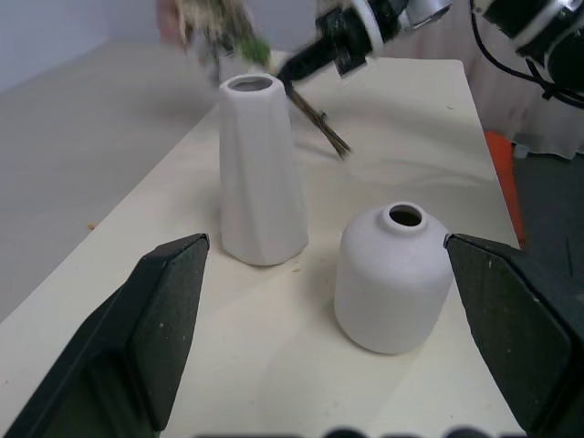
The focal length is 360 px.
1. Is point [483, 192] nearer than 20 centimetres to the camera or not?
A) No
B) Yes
A
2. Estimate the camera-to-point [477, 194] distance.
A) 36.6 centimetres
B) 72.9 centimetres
A
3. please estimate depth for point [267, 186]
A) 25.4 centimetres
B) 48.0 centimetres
A
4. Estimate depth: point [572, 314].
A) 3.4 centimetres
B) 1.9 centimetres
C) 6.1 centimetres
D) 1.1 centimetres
C
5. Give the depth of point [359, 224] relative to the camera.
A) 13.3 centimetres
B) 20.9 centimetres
B
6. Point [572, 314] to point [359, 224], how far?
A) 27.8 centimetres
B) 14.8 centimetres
B
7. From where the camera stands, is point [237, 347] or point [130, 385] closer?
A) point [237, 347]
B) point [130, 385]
B
